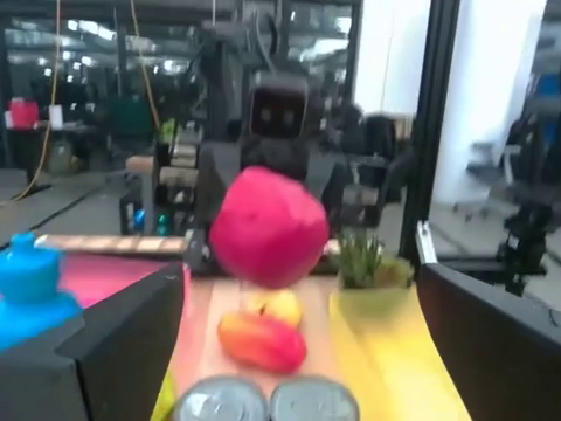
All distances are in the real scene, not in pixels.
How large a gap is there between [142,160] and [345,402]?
176.9 centimetres

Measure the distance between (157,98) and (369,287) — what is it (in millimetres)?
4101

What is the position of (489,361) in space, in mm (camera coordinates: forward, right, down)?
(78, 43, 31)

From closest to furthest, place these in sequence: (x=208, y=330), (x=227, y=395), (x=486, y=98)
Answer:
(x=227, y=395) < (x=208, y=330) < (x=486, y=98)

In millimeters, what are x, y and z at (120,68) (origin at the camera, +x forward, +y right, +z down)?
(4078, -1737, -1545)

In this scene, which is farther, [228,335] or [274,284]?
[228,335]

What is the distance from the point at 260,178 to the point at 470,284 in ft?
0.429

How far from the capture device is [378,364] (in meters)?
0.466

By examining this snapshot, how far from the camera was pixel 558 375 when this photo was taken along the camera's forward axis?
6.3 cm

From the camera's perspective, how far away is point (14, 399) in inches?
1.74

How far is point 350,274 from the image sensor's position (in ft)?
1.859

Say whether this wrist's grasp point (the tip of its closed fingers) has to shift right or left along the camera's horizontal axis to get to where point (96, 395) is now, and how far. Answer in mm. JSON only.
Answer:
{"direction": "left", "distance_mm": 39}

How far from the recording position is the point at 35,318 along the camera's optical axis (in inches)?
11.50

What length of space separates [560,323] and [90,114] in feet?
14.950

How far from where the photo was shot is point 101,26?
155.78 inches

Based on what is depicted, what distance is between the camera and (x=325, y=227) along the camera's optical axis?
0.202 metres

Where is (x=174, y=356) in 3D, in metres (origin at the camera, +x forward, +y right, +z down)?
(0.465, -0.132, 0.181)

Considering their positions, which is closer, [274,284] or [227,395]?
[274,284]

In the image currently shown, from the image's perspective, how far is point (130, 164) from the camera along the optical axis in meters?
1.848

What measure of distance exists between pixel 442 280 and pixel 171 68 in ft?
14.795

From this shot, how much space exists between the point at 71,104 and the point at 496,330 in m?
4.761

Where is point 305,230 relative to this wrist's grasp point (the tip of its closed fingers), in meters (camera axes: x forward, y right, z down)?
(0.081, 0.004, -0.010)

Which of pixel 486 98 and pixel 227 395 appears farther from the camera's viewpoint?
pixel 486 98

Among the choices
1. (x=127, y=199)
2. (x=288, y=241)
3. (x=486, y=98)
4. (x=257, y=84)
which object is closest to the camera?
(x=288, y=241)

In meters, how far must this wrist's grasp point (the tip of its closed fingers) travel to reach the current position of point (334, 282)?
0.586

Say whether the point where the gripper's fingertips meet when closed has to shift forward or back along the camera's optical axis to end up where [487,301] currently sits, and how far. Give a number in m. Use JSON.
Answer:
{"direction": "back", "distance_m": 0.029}

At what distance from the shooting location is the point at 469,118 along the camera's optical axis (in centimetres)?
381.6
